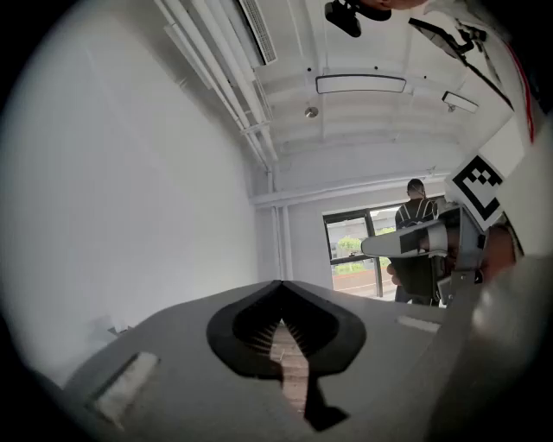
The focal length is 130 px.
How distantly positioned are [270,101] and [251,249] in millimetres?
2303

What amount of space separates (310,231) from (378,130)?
2.655 meters

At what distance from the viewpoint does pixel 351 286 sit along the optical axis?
6.644ft

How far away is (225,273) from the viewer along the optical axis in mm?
1185

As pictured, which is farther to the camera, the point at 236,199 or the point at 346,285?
the point at 346,285

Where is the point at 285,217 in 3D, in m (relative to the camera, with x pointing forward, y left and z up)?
(2.162, -0.117, 0.005)

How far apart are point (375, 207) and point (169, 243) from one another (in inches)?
118.86

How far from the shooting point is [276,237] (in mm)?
2088

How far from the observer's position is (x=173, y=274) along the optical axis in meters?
0.660

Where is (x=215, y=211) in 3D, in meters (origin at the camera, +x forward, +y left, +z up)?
(1.210, 0.620, 0.063)

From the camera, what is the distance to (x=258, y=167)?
259.2 centimetres

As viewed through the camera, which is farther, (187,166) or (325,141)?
(325,141)

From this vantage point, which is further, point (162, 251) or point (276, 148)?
point (276, 148)

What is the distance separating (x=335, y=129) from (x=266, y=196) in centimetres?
197.5

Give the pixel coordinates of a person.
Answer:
[420, 211]

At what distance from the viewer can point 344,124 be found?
2072mm

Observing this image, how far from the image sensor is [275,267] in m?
2.048

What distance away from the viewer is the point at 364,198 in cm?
210.2
